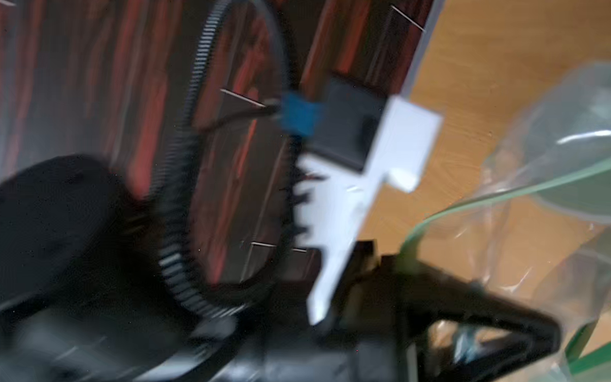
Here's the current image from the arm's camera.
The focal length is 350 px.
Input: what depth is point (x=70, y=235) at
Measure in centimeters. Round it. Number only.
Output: 11
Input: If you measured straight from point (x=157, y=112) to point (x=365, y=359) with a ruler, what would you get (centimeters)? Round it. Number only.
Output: 52
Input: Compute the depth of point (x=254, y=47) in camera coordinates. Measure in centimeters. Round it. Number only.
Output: 57
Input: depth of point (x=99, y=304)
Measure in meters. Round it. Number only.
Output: 0.12
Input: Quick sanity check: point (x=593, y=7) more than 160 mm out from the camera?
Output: yep
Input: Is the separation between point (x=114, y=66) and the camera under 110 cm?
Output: yep
